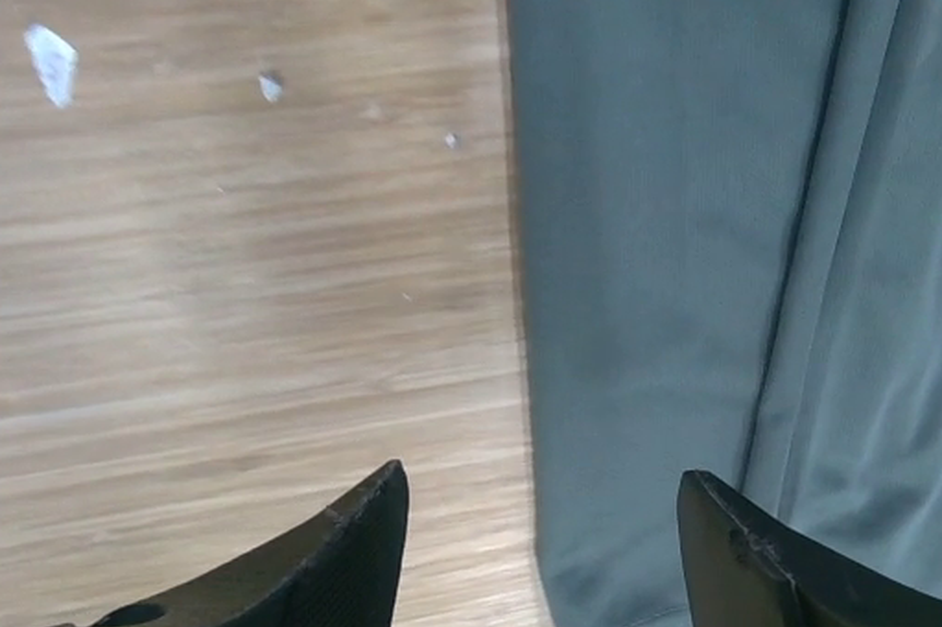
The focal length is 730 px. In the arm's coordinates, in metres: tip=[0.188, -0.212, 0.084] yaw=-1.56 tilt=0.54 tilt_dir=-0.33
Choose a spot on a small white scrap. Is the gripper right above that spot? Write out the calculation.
Small white scrap: pixel (56, 59)
Spot straight below the gripper: (501, 369)
Error right in the picture ≈ -0.101 m
Error up in the picture ≈ 0.083 m
Picture right, in the arm's axes = (cos(yaw), sin(yaw)) = (cos(-1.56), sin(-1.56)) = (0.011, -1.000)
Picture up, in the arm's axes = (-sin(yaw), cos(yaw)) = (1.000, 0.011)
Move = error right * picture right + error up * picture up = -0.101 * (0.011, -1.000) + 0.083 * (1.000, 0.011) = (0.082, 0.102) m
Target = tip + move = (0.188, -0.212) + (0.082, 0.102) = (0.270, -0.110) m
Length of the move = sqrt(0.082^2 + 0.102^2) = 0.131 m
Lined up (within 0.02 m)? 0.131 >= 0.02, so no
